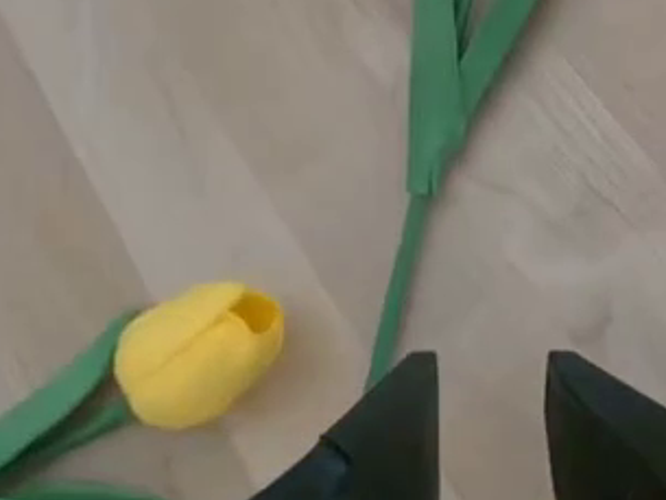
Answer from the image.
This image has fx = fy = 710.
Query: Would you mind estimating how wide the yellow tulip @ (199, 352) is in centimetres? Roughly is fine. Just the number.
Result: 3
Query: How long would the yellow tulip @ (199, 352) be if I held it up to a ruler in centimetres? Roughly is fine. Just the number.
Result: 4
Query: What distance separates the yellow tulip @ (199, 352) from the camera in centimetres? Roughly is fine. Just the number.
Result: 17
